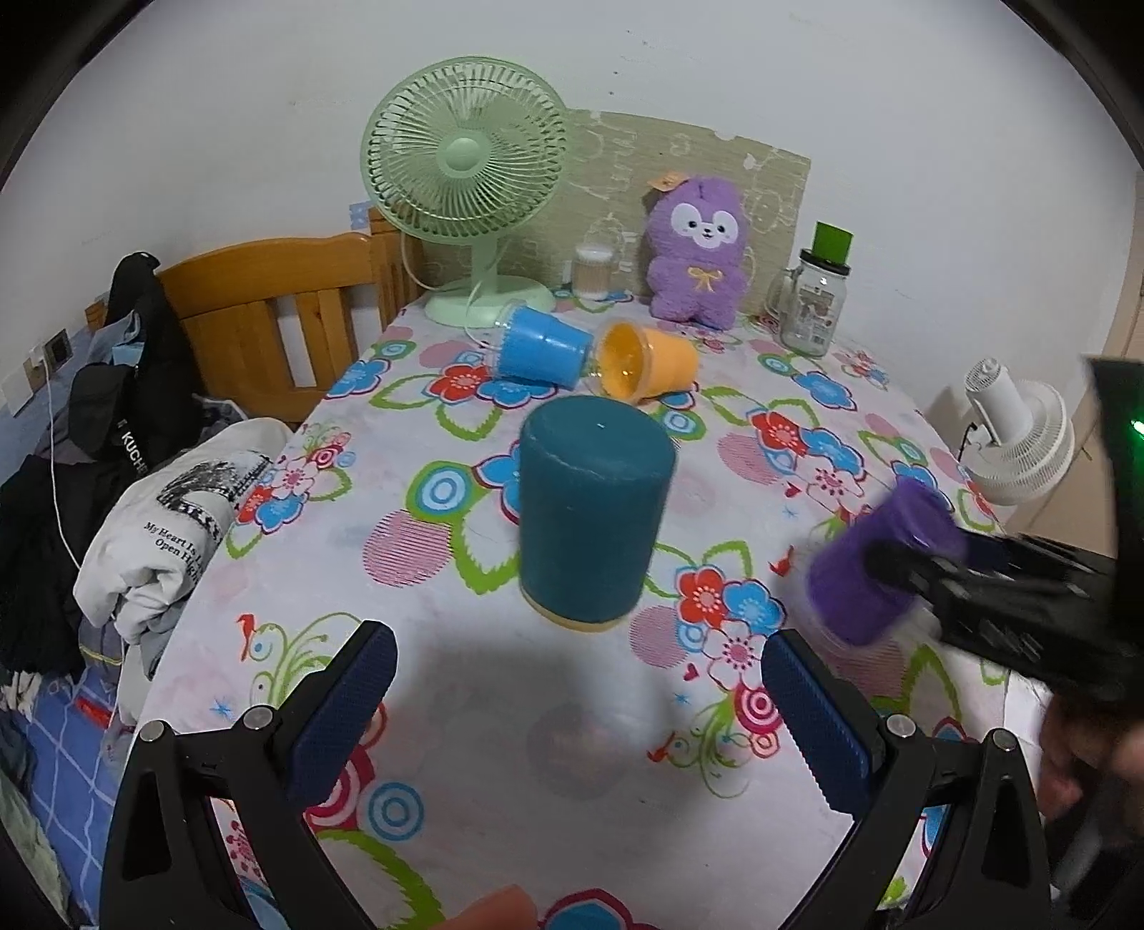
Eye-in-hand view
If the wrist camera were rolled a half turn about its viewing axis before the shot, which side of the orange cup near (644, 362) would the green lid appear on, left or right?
left
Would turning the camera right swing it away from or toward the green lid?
toward
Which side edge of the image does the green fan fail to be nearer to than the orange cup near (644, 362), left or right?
right
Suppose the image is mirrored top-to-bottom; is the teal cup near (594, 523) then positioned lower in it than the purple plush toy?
no
